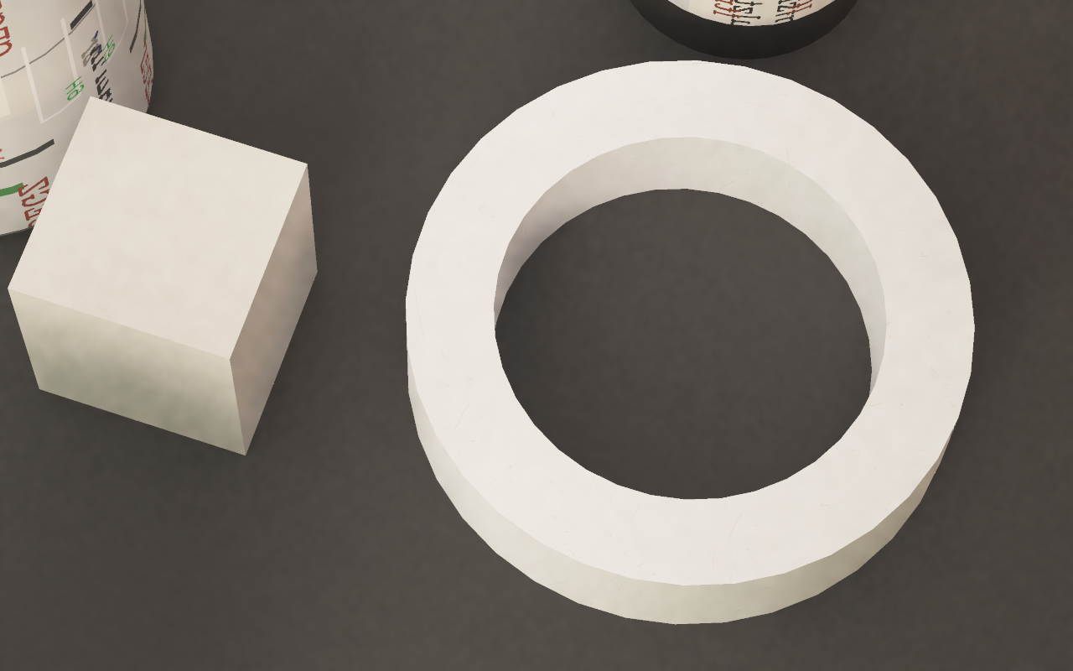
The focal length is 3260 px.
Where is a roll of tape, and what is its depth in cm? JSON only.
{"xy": [759, 164], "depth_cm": 64.8}
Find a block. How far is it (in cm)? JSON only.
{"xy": [166, 274], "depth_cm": 60.0}
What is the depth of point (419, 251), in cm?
63.2
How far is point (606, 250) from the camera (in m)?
0.660
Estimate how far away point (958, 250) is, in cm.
63.5
